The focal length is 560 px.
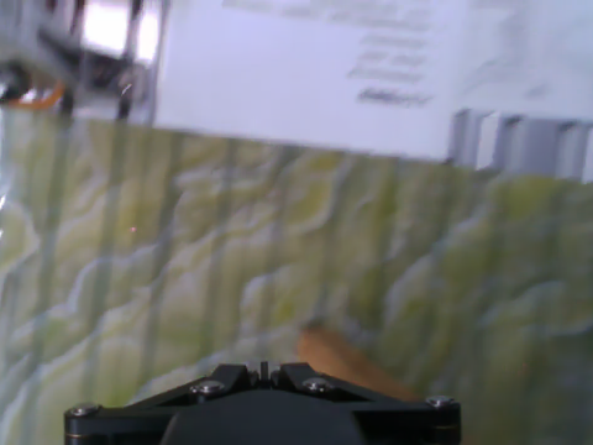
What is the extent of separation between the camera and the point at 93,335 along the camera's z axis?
1.318ft

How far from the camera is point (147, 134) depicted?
15.71 inches

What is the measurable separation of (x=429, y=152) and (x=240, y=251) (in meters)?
0.156

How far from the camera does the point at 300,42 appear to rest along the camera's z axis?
402mm

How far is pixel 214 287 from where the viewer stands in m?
0.406

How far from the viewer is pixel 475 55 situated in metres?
0.410

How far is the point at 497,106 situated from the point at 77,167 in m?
0.307

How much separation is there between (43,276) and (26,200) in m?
0.056

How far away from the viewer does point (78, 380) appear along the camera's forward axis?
1.320ft

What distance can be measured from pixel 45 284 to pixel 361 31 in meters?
0.293

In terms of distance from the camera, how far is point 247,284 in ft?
1.336

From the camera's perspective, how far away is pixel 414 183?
1.350ft

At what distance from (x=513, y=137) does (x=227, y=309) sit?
0.798ft

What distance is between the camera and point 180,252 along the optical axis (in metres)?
0.404

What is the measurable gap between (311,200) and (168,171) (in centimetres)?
10.6

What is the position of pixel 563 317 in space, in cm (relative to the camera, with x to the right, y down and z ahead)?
(19.7, 7.0, 42.2)

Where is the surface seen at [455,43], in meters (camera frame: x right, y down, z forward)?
(0.115, -0.129, 0.409)

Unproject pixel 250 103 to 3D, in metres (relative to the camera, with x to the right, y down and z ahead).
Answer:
(-0.034, -0.086, 0.402)
